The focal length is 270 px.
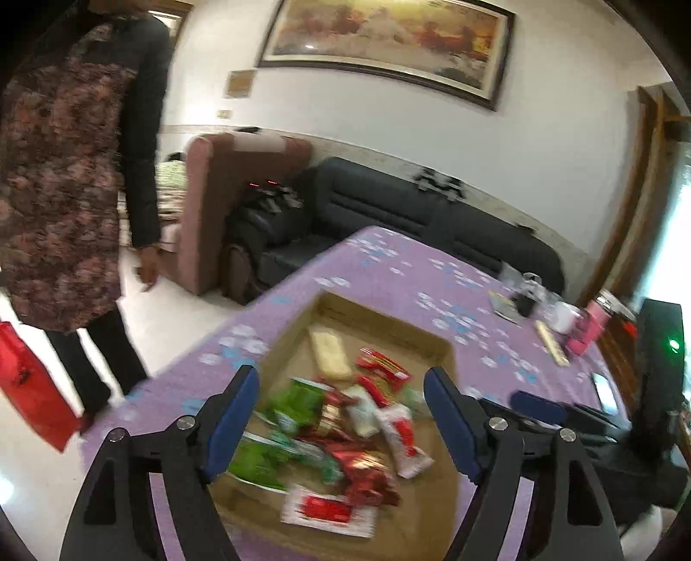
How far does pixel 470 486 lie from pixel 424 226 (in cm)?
148.6

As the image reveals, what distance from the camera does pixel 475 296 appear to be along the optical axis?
1.949 ft

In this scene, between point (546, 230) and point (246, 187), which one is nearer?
point (246, 187)

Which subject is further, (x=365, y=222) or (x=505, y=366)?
(x=365, y=222)

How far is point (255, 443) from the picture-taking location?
0.602 feet

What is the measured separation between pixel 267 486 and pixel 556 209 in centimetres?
209.5

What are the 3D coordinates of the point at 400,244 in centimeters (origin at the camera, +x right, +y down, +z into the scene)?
(16.7, -15.4, 72.9)

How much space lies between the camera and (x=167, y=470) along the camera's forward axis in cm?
4.9

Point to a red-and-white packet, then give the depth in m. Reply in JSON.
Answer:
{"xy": [402, 434], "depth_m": 0.226}

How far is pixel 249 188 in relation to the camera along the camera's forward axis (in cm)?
127.7

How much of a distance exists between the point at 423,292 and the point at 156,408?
50.3cm

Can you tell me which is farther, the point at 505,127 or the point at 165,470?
the point at 505,127

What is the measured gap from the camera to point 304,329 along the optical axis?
341 mm

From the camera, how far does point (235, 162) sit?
111.8cm

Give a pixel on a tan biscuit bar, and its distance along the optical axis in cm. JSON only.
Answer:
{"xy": [331, 356], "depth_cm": 30.6}

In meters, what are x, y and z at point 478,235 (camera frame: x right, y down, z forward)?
(0.842, -0.385, 1.437)

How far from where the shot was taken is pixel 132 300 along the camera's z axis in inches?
48.27

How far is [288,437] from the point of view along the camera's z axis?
202mm

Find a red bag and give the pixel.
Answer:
(30,389)

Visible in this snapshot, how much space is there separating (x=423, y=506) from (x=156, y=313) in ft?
5.001

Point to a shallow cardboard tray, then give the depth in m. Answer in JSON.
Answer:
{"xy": [432, 345], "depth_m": 0.359}
